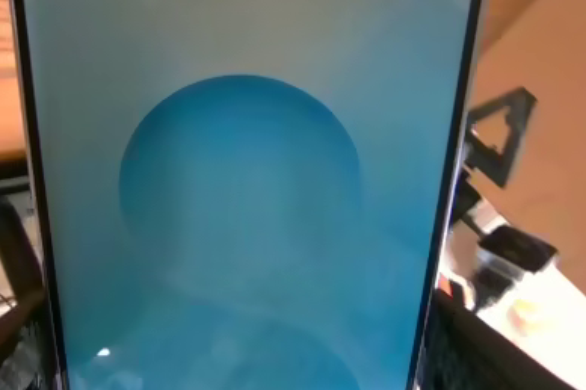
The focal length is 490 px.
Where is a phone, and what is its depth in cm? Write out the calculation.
Location: (246, 20)
Edges: (29, 151), (458, 151)
Span in pixels = 458 - 29 = 429 px
Real span ≈ 7.1 cm
Depth = focal length * real span / span in pixels = 490 * 7.1 / 429 = 8.1 cm
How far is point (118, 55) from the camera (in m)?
0.08
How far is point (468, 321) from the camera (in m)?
0.08
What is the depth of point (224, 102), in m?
0.08
